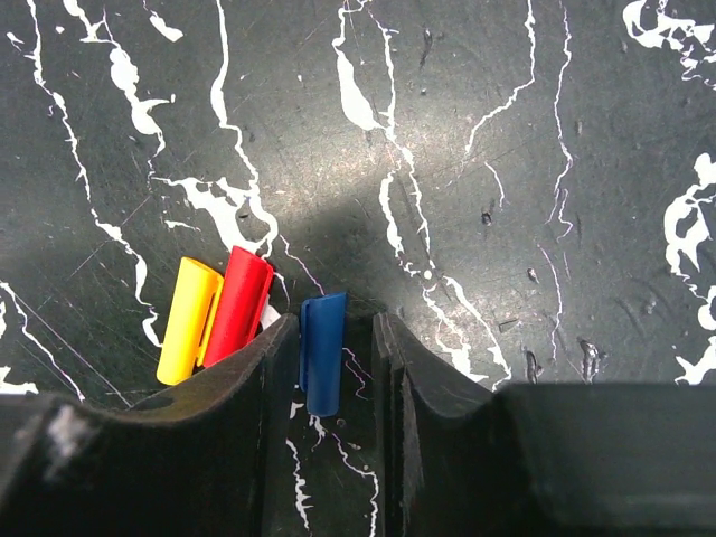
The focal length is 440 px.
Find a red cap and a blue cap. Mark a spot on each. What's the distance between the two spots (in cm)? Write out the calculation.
Red cap: pixel (237, 305), depth ~ 14.3 cm
Blue cap: pixel (322, 352), depth ~ 14.7 cm
Offset across the image ~ 3.2 cm
Depth offset = 14.7 - 14.3 = 0.4 cm
Total distance = sqrt(offset across the image**2 + depth offset**2) = sqrt(3.2**2 + 0.4**2) = 3.2 cm
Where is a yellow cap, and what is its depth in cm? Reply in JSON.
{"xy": [188, 319], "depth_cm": 14.3}
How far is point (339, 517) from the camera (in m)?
0.16
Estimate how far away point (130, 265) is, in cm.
14.8
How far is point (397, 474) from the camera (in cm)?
7.2
